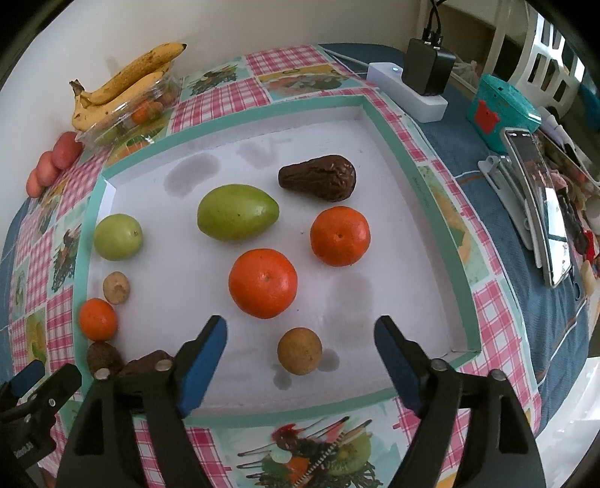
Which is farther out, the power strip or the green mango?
power strip
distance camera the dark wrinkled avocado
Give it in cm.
14.4
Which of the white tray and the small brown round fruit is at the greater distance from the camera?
white tray
